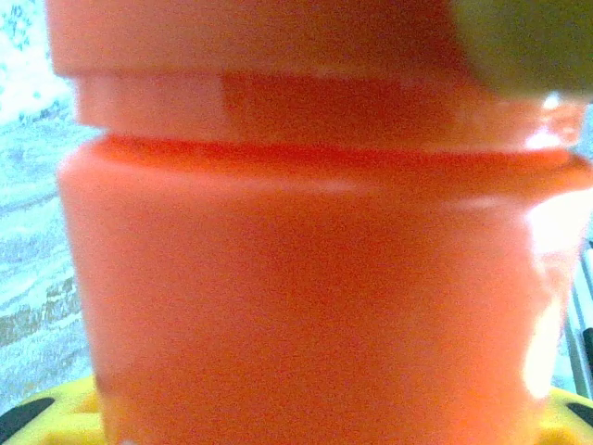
Q: Check whether the distance from the camera to the spot at pixel (61, 231) is below 74cm.
A: Yep.
Q: Is the spot at pixel (41, 186) or the spot at pixel (46, 71) the nearer one?
A: spot at pixel (41, 186)
Q: When you look at this picture and think about how far things are from the camera, which would you say is nearer, the spot at pixel (50, 356) or the spot at pixel (572, 336)?
A: spot at pixel (50, 356)
Q: Distance from the spot at pixel (61, 231) to the spot at pixel (41, 186) (cm)? Number only.
A: 7.2
Q: Need depth of the spot at pixel (6, 322) from the camera. Answer in cm. Number only.
A: 28.7
